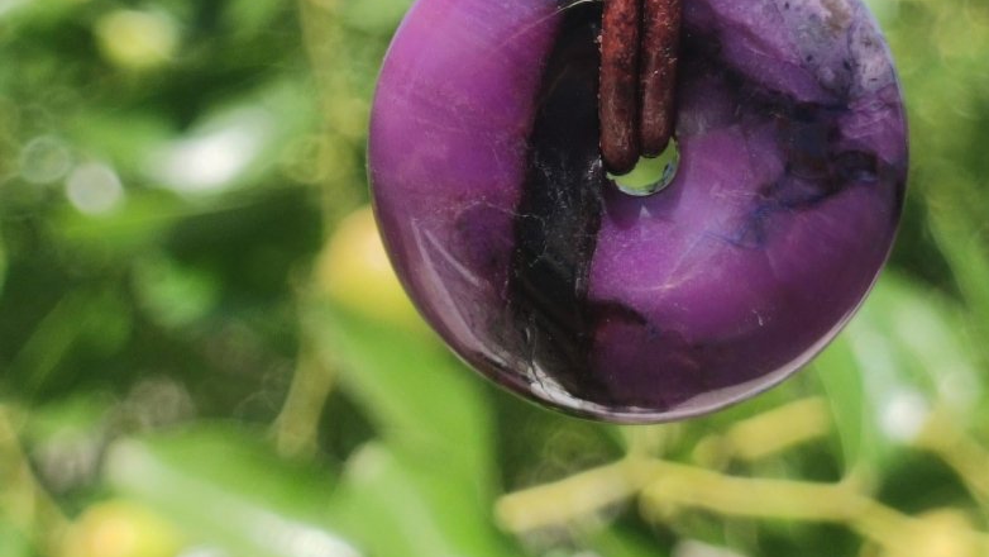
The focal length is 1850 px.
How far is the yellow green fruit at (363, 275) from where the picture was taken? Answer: Approximately 9.9 in.
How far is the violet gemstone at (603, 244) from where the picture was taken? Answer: Approximately 5.1 in.
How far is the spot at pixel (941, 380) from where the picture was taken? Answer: Approximately 9.2 in.
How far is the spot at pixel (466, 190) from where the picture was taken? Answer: Approximately 5.1 in.
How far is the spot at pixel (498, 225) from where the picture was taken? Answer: Approximately 5.1 in.
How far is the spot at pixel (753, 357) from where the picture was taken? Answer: Approximately 5.2 in.
